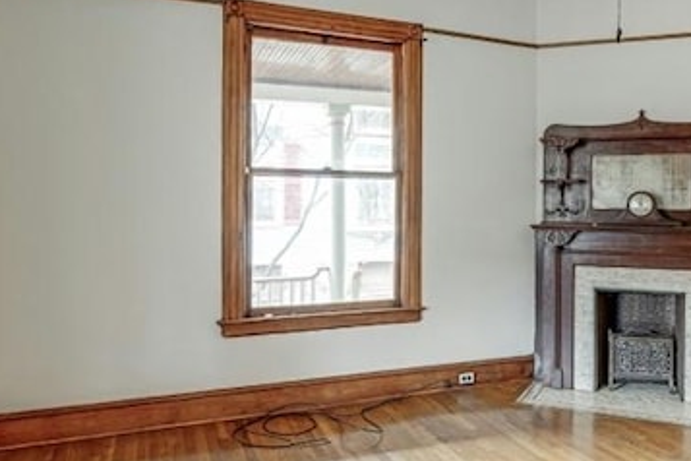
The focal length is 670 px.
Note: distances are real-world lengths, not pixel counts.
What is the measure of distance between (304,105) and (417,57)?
2.69 ft

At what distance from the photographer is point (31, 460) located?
364cm

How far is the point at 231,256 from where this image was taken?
4126 millimetres

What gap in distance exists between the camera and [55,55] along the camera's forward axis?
12.5 feet

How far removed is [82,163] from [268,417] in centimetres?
179

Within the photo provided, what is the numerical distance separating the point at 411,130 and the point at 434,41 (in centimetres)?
65

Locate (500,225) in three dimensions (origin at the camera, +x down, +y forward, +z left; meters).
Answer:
(-0.03, 4.71, -1.12)

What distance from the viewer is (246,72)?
4161 millimetres

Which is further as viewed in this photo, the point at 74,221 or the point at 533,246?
the point at 533,246

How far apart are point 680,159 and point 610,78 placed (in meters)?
0.76

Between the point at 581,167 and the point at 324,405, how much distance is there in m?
2.38

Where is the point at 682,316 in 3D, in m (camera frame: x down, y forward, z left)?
(0.58, 4.16, -2.24)

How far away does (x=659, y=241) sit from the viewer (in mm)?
4109

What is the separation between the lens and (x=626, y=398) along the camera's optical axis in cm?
420

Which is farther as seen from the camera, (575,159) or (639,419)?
(575,159)

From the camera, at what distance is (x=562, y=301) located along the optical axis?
14.7 feet

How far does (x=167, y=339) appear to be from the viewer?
13.3ft

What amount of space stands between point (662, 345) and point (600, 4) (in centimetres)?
243

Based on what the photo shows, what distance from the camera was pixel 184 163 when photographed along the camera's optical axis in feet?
13.3

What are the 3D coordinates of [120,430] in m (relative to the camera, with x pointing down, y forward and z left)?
(1.10, 3.97, 1.21)
